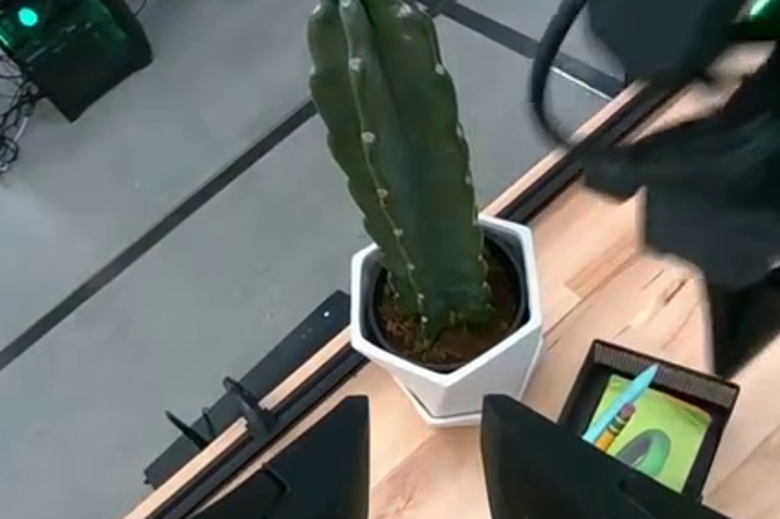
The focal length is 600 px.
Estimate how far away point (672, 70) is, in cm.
18.1
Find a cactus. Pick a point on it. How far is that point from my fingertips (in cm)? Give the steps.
Where the fingertips would meet: at (429, 424), depth ≈ 11.0 cm
Cactus: at (399, 142), depth ≈ 27.8 cm
Forward = object depth − fingertip depth = 27.8 − 11.0 = 16.8 cm
Right of the fingertips ≈ 0.1 cm
Down from the fingertips ≈ -10.3 cm
Total distance = √(forward² + right² + down²) = √(16.8² + 0.1² + (-10.3)²) = 19.7 cm
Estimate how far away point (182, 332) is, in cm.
179.5
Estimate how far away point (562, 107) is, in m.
1.747
